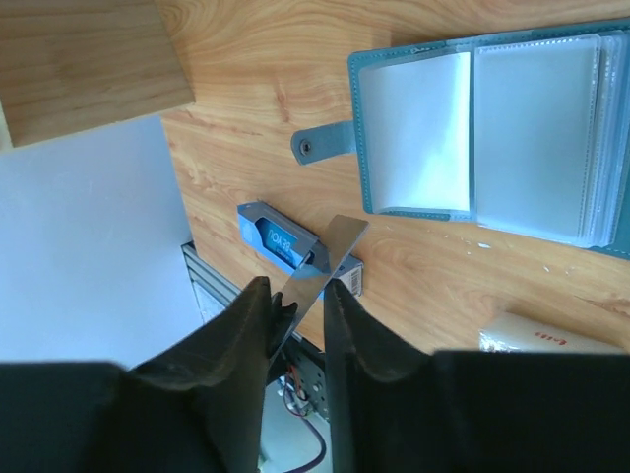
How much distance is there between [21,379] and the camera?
3.2cm

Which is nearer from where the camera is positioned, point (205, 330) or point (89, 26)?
point (205, 330)

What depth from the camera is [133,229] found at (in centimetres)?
70.4

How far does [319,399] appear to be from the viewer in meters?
0.55

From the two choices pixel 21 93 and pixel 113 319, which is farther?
pixel 113 319

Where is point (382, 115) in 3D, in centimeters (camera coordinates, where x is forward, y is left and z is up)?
(24.7, -3.9, 7.0)

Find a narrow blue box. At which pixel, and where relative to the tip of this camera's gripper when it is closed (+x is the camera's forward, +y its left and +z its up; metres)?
(287,241), offset (0.266, 0.014, 0.012)

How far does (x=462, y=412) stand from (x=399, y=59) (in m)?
0.23

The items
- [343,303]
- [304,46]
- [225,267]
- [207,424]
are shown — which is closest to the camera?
[207,424]

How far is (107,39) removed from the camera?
45.2 cm

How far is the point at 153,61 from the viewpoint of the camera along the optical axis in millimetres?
481

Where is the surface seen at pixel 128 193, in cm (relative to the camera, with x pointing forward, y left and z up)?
(67.8, 30.6, 7.0)

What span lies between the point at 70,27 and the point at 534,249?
1.587 ft

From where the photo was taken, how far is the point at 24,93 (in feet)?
1.31

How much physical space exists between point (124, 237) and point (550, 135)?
2.171 ft

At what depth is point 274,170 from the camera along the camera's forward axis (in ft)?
1.40

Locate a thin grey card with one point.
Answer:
(324, 258)

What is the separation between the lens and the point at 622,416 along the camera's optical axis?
0.03 meters

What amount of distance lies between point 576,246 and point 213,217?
480mm
